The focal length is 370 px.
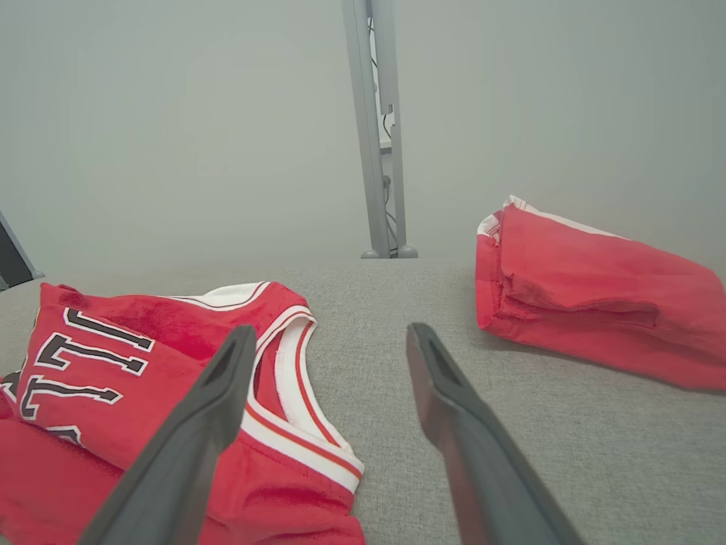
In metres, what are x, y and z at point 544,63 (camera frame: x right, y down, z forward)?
(0.276, -0.319, 0.593)

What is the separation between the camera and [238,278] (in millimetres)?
448

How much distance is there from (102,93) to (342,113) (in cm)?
49.0

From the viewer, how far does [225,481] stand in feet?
0.546

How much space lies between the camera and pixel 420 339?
9.8 cm

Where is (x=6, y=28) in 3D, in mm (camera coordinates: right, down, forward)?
(-704, -487, 646)

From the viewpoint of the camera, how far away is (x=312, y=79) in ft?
2.114

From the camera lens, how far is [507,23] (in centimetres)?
57.4

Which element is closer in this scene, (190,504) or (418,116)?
(190,504)

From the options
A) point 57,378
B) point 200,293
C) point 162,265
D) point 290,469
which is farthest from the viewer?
point 162,265

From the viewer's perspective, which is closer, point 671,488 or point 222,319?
point 671,488

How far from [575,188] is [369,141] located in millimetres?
363

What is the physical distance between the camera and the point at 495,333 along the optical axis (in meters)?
0.268

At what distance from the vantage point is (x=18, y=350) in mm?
352

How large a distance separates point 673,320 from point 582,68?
1.691ft

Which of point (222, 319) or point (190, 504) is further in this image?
point (222, 319)

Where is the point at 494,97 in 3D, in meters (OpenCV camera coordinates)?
(0.212, -0.283, 0.627)

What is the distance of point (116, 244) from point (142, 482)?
100.7 cm

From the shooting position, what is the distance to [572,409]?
224 mm

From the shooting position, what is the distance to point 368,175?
0.716 m

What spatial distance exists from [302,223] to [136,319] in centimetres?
52.7

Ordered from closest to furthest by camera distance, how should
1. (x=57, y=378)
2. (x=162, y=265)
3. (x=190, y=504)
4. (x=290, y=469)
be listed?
(x=190, y=504) < (x=290, y=469) < (x=57, y=378) < (x=162, y=265)

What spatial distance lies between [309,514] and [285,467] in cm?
2.4
